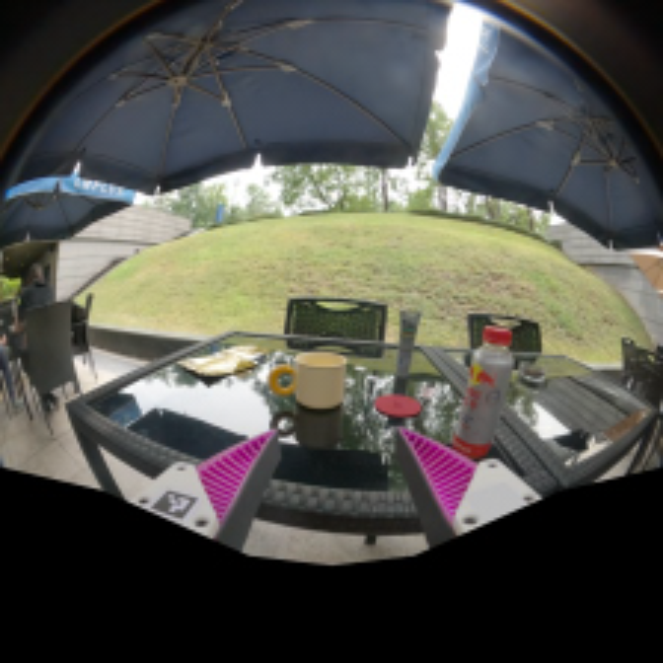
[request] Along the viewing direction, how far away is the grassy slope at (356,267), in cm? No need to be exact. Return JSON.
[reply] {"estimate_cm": 388}
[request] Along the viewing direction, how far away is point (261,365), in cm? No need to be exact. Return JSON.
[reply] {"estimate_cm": 66}
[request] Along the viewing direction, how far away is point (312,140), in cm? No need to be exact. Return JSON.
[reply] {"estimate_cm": 163}
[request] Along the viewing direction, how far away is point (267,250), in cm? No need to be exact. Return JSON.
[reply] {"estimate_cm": 431}
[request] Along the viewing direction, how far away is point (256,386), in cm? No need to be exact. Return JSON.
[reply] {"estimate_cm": 53}
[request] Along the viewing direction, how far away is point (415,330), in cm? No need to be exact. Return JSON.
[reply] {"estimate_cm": 61}
